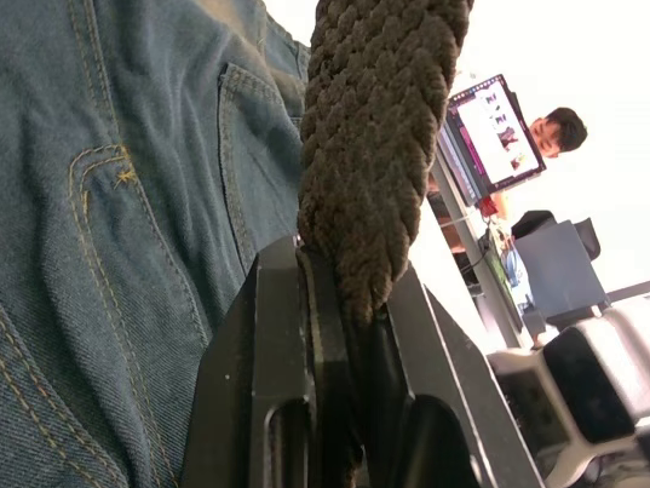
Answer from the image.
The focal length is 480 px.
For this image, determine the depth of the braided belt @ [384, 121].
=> Around 6.8 cm.
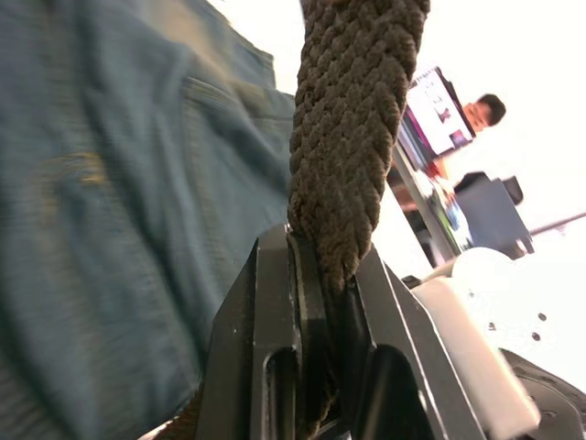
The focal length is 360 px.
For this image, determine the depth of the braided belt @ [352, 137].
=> Around 6.8 cm.
